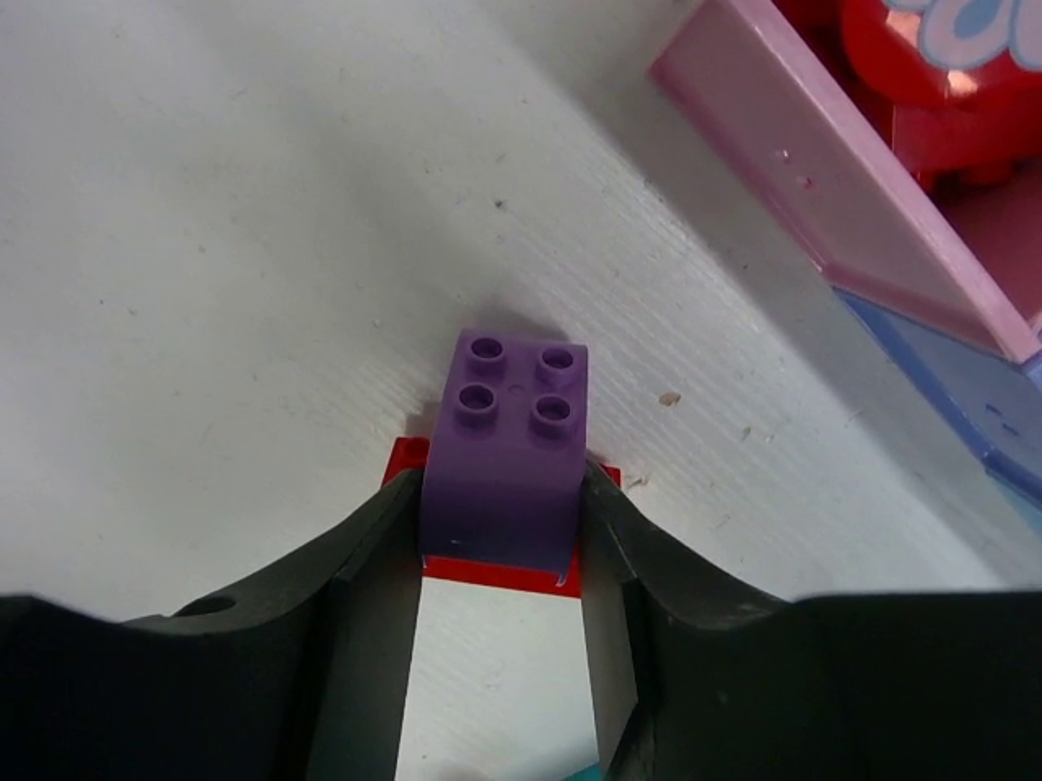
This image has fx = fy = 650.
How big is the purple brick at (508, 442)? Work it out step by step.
Physical size ~ 5.0 cm
Edge pixels: (492, 562), (523, 339)
Size in pixels = sqrt((523 - 492)**2 + (562 - 339)**2) = 225 px
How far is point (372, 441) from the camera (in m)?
0.19
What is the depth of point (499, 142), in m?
0.16
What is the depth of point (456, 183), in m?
0.16
